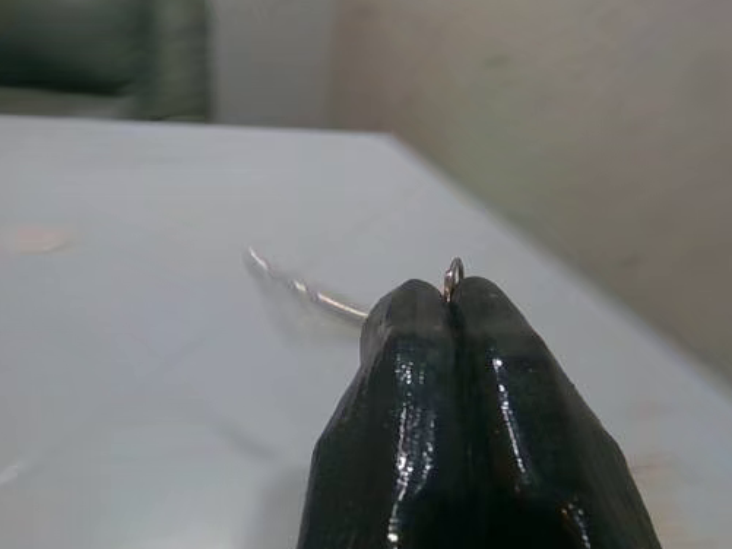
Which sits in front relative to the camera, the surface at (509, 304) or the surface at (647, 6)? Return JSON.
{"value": "surface at (509, 304)"}
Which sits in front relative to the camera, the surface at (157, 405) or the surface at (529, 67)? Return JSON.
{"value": "surface at (157, 405)"}
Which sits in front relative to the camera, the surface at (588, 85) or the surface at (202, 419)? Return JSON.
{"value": "surface at (202, 419)"}
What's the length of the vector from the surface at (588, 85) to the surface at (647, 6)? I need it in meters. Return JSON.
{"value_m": 0.121}
